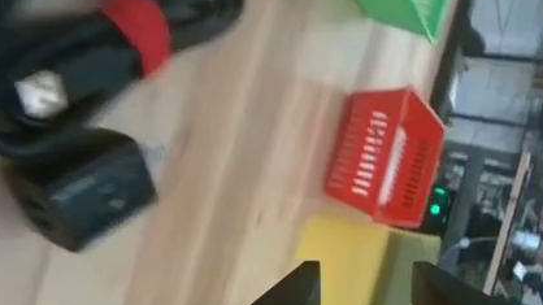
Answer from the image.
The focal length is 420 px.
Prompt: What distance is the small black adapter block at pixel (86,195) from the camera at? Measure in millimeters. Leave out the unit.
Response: 145

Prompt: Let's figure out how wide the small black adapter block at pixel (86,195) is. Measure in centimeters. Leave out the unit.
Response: 3.3

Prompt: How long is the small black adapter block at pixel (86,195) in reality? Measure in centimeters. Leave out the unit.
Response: 4.6

